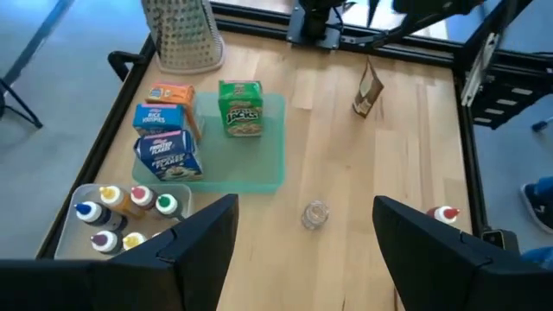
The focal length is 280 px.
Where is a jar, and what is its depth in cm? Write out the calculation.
Location: (315, 214)
Edges: (306, 207), (323, 224)
Size in pixels = √((323 − 306)² + (224 − 207)²) = 24 px
True size ≈ 3.9 cm
Depth = focal length × true size ÷ size in pixels = 280 × 3.9 ÷ 24 = 45.5 cm
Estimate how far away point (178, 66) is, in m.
0.615
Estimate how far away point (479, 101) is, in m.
0.748
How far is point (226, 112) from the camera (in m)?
0.496
